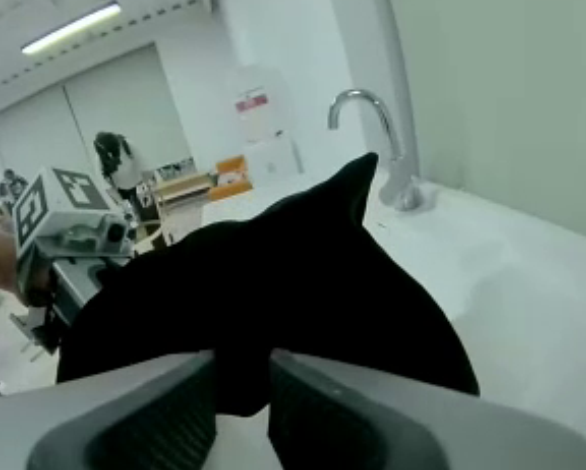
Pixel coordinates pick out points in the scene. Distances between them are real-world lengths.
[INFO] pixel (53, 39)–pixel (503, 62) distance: 403 centimetres
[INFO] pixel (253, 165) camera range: 182 centimetres
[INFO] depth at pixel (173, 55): 370 centimetres
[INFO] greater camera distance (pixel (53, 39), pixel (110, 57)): Pixel (110, 57)
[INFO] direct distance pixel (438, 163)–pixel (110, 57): 464 centimetres
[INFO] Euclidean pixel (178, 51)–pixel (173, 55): 8 centimetres
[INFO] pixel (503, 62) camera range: 48 centimetres
